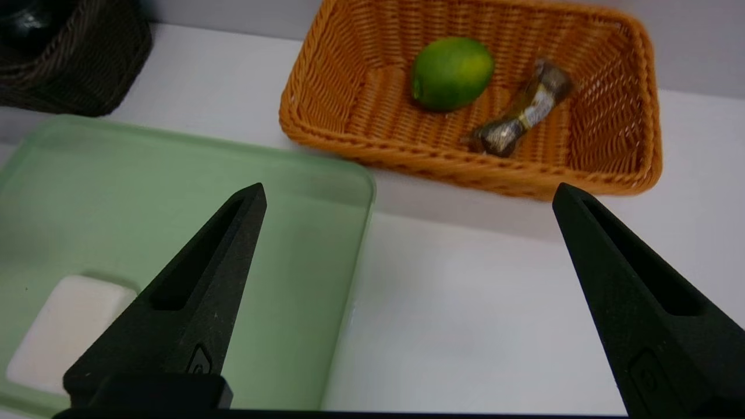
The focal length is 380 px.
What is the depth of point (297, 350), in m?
0.31
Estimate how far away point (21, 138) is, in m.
0.41
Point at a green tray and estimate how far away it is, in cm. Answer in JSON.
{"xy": [114, 188], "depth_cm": 37.9}
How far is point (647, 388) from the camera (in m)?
0.07
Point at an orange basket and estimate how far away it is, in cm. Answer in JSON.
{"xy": [350, 114], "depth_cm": 39.7}
